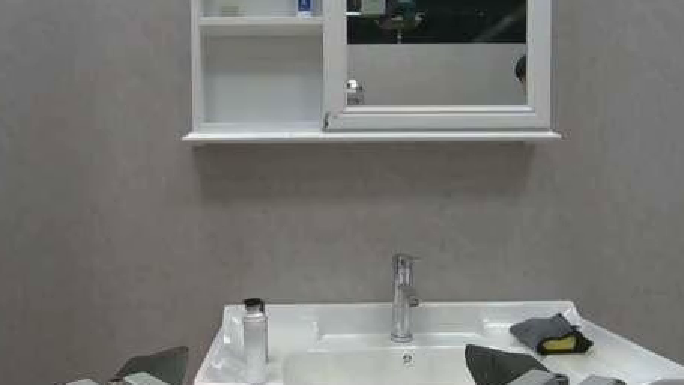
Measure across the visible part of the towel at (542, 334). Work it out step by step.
True size: about 14.1 cm
Edges: (513, 336), (581, 333)
Size in pixels = sqrt((581 - 513)^2 + (336 - 333)^2) = 68 px
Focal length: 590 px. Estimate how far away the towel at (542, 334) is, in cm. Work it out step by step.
Distance from the camera = focal length * true size / size in pixels = 590 * 14.1 / 68 = 122.3 cm
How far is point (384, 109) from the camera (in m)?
1.230
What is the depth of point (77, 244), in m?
1.347
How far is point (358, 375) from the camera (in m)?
1.230
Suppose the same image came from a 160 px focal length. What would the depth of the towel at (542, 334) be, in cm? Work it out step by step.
Distance from the camera = focal length * true size / size in pixels = 160 * 14.1 / 68 = 33.2 cm
